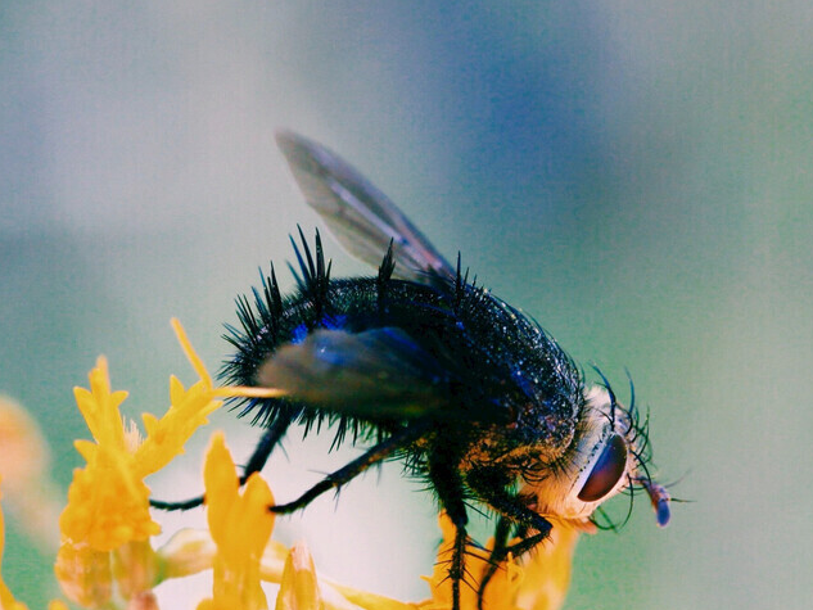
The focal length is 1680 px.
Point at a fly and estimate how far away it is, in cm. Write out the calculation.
Location: (428, 376)
Endpoints: (274, 266), (664, 523)
Apparent size = sqrt((664 - 274)^2 + (523 - 266)^2) = 467 px
True size ≈ 1.3 cm
Distance = focal length * true size / apparent size = 1680 * 1.3 / 467 = 4.7 cm
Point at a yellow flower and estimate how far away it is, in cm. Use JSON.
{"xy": [233, 601], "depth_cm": 4.3}
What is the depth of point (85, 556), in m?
0.045
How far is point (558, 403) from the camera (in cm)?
4.7
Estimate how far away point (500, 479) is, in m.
0.048
